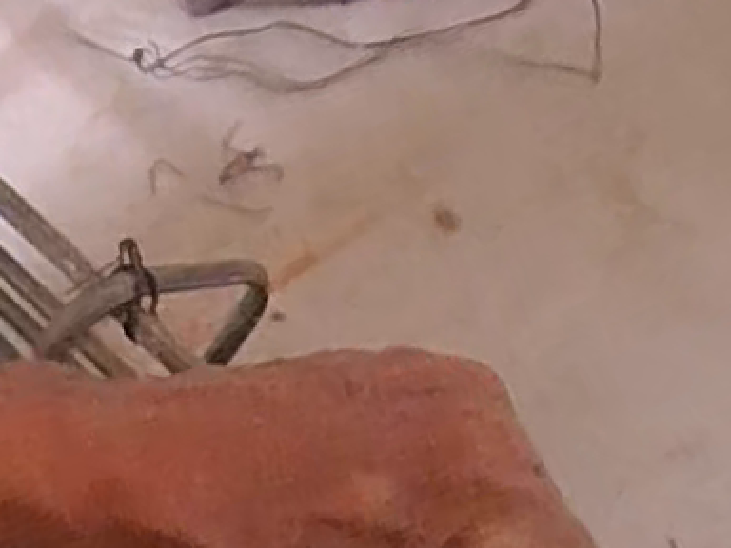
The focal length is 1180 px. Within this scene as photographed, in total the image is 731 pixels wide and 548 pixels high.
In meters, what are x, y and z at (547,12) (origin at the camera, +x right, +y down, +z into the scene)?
(0.085, -0.123, 0.552)

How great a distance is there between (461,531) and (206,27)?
354mm

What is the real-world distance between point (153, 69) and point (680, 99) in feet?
0.787

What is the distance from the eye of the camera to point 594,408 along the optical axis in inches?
19.78

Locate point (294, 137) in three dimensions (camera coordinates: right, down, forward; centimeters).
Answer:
(-3.2, -6.2, 53.1)

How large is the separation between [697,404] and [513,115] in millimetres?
149

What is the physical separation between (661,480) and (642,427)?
23 millimetres

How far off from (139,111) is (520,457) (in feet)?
1.075

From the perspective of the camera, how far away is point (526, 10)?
553 mm

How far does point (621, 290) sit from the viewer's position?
0.522m

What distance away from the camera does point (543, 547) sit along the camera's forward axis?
0.246 metres

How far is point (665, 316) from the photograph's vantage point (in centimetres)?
51.8

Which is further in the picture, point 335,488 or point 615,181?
point 615,181

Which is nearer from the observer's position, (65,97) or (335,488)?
(335,488)

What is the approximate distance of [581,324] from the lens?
0.516m

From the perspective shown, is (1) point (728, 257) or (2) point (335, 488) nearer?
(2) point (335, 488)

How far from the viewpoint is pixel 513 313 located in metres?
0.514

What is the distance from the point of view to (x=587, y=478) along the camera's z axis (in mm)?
488

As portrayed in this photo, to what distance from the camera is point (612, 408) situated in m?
0.502

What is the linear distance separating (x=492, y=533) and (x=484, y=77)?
329 millimetres

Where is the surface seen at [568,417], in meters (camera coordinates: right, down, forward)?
(0.085, 0.060, 0.500)
